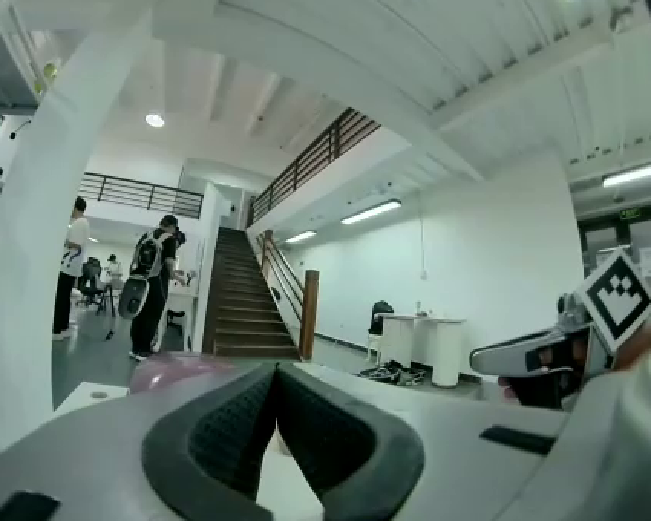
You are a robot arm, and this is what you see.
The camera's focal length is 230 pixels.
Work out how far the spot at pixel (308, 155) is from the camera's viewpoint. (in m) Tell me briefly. 4.37m or so.
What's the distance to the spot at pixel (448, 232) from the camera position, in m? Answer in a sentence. It's roughly 3.09m from the lens.
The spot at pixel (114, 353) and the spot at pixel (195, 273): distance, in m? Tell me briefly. 1.43m or so.
